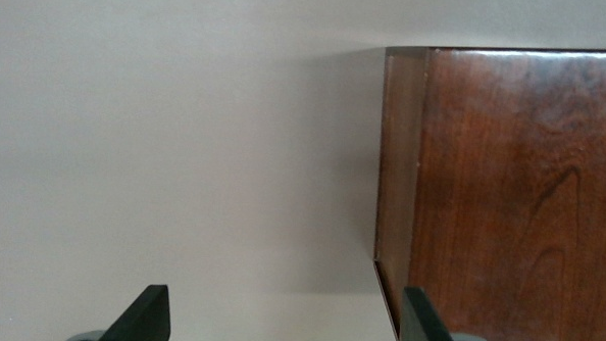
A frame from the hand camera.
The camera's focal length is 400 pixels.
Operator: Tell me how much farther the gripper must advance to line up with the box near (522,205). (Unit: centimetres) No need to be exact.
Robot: 24 centimetres forward.
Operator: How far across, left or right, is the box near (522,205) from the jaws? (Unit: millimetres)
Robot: It's 228 millimetres to the right.
